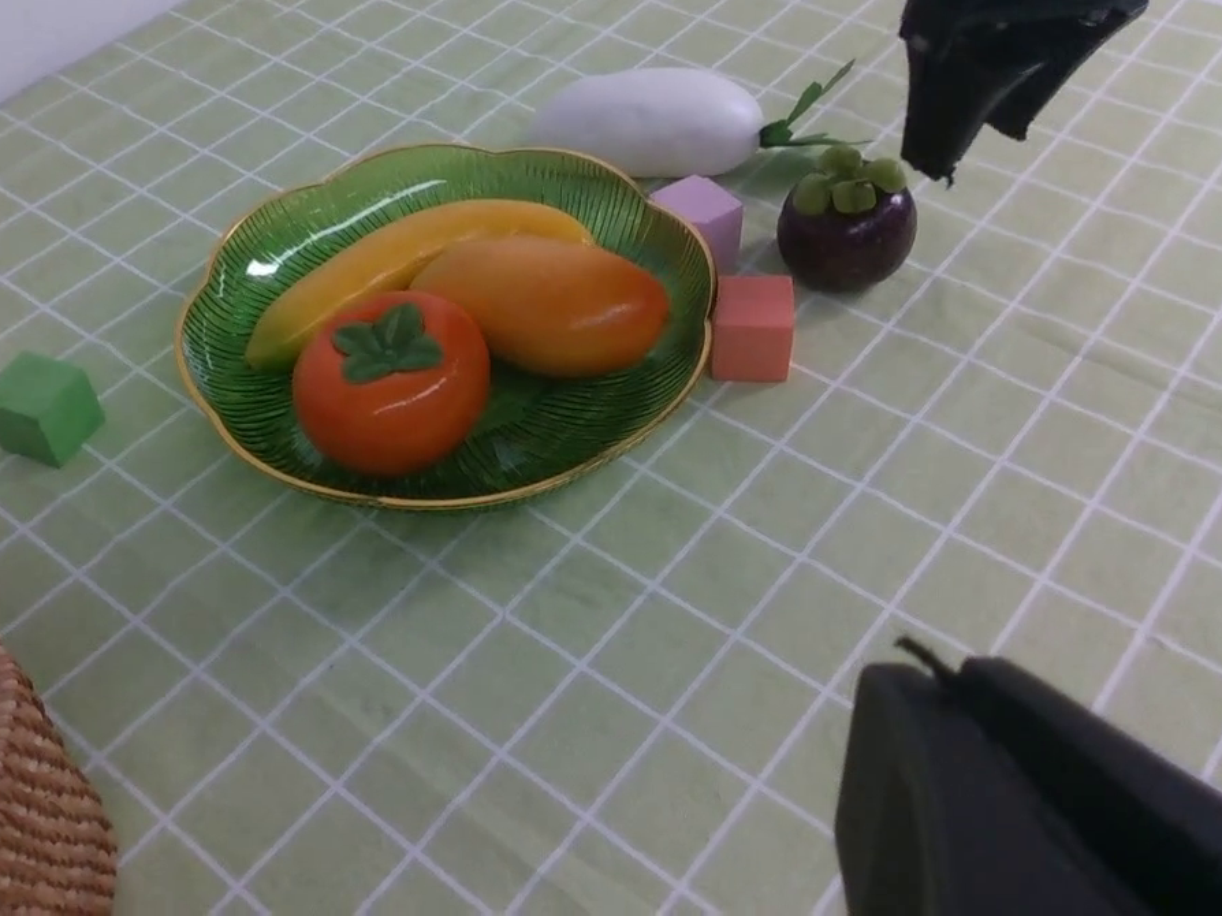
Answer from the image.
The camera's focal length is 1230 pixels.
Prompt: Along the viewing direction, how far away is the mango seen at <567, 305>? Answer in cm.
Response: Looks like 52.5 centimetres.

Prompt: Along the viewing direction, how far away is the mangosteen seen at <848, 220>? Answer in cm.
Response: Looks like 56.4 centimetres.

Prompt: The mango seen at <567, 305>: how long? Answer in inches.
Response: 4.3 inches or so.

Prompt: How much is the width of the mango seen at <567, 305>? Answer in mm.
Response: Best guess: 61 millimetres.

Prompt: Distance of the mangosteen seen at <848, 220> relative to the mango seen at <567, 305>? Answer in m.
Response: Around 0.143 metres, point to point.

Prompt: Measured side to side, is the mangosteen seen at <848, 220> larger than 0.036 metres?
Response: yes

